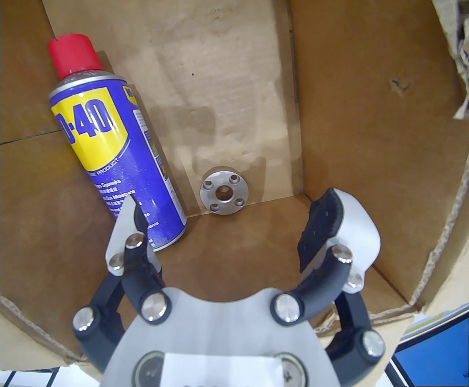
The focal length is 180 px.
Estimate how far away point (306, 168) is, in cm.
19.9
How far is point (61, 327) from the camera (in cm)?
11.0
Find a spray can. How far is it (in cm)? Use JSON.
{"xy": [114, 146], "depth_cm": 13.7}
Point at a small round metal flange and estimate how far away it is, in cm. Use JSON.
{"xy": [223, 194], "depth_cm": 20.5}
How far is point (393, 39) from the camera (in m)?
0.065
